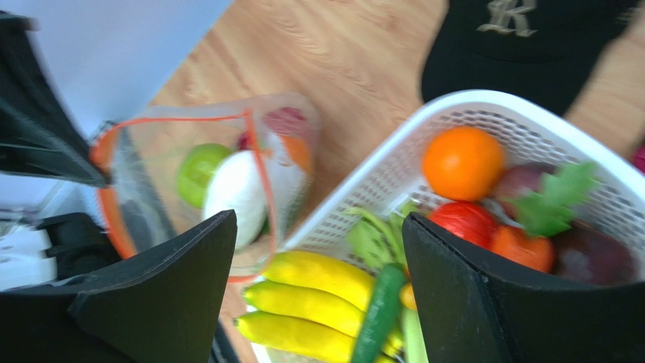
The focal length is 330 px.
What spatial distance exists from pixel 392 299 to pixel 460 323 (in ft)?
0.757

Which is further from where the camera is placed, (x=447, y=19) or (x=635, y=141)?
(x=447, y=19)

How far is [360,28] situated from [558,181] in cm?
33.0

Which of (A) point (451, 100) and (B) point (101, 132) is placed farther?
(B) point (101, 132)

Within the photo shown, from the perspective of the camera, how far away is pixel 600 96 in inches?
12.67

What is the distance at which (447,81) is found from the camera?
0.371 m

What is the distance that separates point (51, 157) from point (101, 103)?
1.630 feet

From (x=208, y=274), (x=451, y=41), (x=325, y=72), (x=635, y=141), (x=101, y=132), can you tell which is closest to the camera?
(x=208, y=274)

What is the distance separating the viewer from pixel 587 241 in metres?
0.249

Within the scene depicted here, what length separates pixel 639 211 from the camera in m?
0.240

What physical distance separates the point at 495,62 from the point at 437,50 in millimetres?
74

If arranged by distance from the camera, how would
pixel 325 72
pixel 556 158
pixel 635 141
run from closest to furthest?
pixel 556 158, pixel 635 141, pixel 325 72

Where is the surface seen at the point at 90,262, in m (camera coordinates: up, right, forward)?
(-0.114, -0.314, 0.443)

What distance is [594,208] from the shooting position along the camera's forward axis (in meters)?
0.282

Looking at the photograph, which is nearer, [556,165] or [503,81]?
[556,165]

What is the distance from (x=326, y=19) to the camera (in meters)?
0.486

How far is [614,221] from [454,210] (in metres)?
0.126

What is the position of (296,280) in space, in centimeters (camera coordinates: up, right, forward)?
(-10.1, -2.2, 32.7)

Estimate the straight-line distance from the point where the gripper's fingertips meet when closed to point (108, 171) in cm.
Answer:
18.2

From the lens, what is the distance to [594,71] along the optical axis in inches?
12.81

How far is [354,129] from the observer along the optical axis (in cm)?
43.4

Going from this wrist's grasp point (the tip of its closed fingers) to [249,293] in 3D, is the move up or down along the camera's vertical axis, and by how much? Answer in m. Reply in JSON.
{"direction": "down", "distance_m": 0.091}

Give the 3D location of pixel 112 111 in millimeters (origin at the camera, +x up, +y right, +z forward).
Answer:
(143, -429, 669)

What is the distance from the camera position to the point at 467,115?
31.1 centimetres

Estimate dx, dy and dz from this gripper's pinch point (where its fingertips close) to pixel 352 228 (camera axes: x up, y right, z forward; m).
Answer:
(-0.038, 0.041, 0.230)

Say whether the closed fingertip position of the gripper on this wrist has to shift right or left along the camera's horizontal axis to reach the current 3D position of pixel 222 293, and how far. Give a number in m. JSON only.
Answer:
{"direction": "left", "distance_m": 0.037}

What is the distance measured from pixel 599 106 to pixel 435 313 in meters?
0.345
